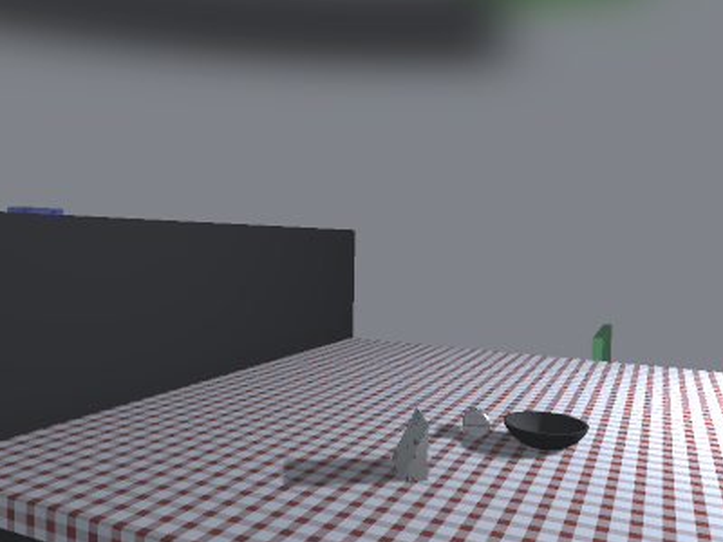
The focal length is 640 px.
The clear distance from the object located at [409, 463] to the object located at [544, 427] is 4 inches.
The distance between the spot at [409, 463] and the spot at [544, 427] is 9 inches.
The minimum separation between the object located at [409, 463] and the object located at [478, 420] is 4 inches.
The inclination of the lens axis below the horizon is 3°.
